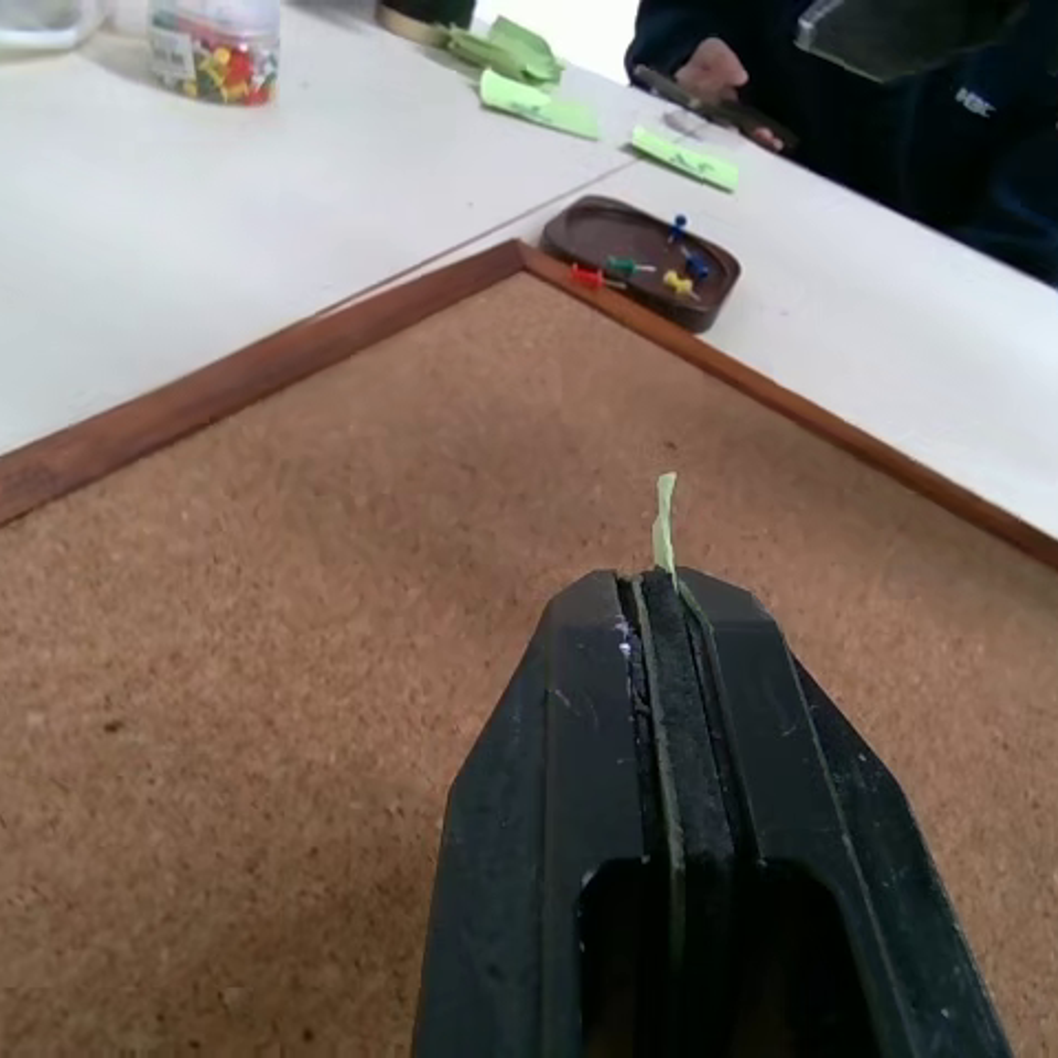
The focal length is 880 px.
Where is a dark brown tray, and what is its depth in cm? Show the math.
Location: (642, 252)
Endpoints: (562, 210), (728, 296)
Apparent size = sqrt((728 - 562)**2 + (296 - 210)**2) = 187 px
Actual size ~ 9.3 cm
Distance = focal length * actual size / apparent size = 880 * 9.3 / 187 = 43.8 cm
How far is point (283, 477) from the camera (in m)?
0.227
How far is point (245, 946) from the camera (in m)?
0.141
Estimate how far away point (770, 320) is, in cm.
42.8
